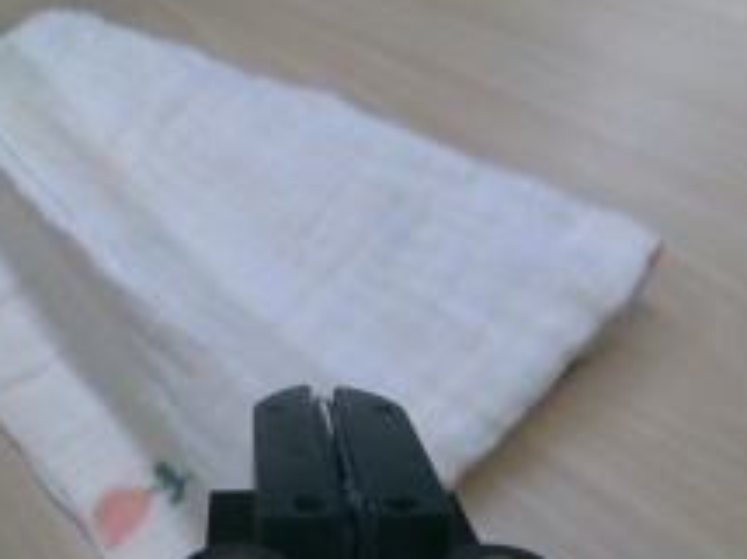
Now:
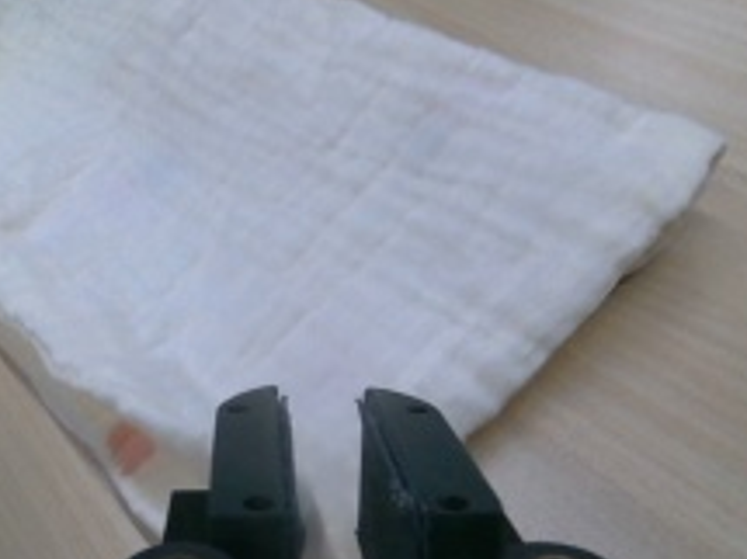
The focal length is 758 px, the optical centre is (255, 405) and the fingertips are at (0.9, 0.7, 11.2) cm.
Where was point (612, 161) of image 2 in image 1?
[560, 258]
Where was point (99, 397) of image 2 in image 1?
[88, 467]
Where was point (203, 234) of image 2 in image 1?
[183, 306]
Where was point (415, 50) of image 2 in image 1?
[384, 145]
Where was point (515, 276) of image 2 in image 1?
[471, 363]
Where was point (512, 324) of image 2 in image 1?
[466, 408]
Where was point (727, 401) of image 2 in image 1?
[668, 482]
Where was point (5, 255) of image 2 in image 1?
[2, 325]
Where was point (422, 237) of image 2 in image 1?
[387, 323]
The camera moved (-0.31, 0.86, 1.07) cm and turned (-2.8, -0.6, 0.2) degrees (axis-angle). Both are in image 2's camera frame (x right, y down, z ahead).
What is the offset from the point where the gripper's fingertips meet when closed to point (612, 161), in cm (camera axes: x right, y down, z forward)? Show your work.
Match in image 1: (560, 258)
Lens distortion: small
With the camera's turn undone = (560, 258) rotated by (2.8, 0.6, -0.2) degrees = (572, 217)
Shift in y = 217 - 161 = 56 px
Pixels from centre = 217 - 405 = -188 px
Depth = (focal length * move down - pixels from centre * move ahead) / shift = (758 * 0.86 - (-188) * 1.07) / 56 = (651.88 - (-201.16)) / 56 = 853.04 / 56 = 15.2 cm
Right of the camera = (x - centre x) * depth / focal length = (612 - 255) * 15.2 / 758 = 7.2 cm
Down from the camera = (y - centre y) * depth / focal length = (161 - 405) * 15.2 / 758 = -4.9 cm
Offset = (right, down, depth) - fingertips = (7.2, -4.9, 15.2) - (0.9, 0.7, 11.2) = (6.3, -5.6, 4.0) cm
Between the fingers? no
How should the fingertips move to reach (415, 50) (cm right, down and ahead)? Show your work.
Match in image 1: (384, 145)
Lens distortion: small
With the camera's turn undone = (384, 145) rotated by (2.8, 0.6, -0.2) degrees = (394, 102)
Shift in y = 102 - 50 = 52 px
Pixels from centre = 102 - 405 = -303 px
Depth = (focal length * move down - pixels from centre * move ahead) / shift = (758 * 0.86 - (-303) * 1.07) / 52 = (651.88 - (-324.21)) / 52 = 976.09 / 52 = 18.8 cm
Right of the camera = (x - centre x) * depth / focal length = (415 - 255) * 18.8 / 758 = 4.0 cm
Down from the camera = (y - centre y) * depth / focal length = (50 - 405) * 18.8 / 758 = -8.8 cm
Offset = (right, down, depth) - fingertips = (4.0, -8.8, 18.8) - (0.9, 0.7, 11.2) = (3.1, -9.5, 7.6) cm
Between the fingers? no
